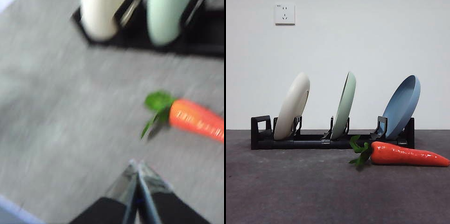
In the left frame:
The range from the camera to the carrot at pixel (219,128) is 370mm.
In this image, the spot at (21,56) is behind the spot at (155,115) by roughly 297mm.
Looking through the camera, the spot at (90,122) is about 499mm away.
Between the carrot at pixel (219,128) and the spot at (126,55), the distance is 264mm.
